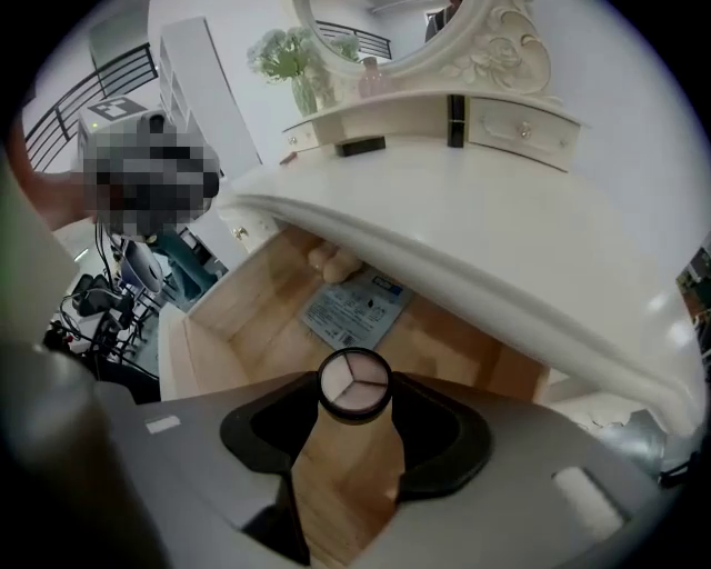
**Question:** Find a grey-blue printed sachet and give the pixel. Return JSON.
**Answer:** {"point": [356, 311]}

